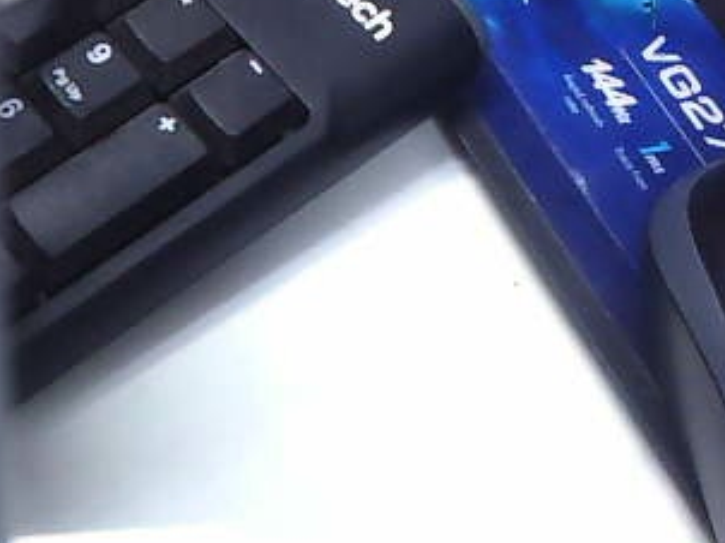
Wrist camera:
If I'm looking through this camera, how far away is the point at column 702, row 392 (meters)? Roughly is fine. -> Estimated at 0.19 m.
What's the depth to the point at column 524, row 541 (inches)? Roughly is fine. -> Around 8 in.
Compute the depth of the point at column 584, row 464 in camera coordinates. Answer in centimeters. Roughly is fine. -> It's about 20 cm away.
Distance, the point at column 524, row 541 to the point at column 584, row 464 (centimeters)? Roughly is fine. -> They're about 2 cm apart.
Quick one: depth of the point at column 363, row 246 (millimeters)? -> It's 212 mm away.
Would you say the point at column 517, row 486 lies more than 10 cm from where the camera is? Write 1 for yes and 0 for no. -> 1
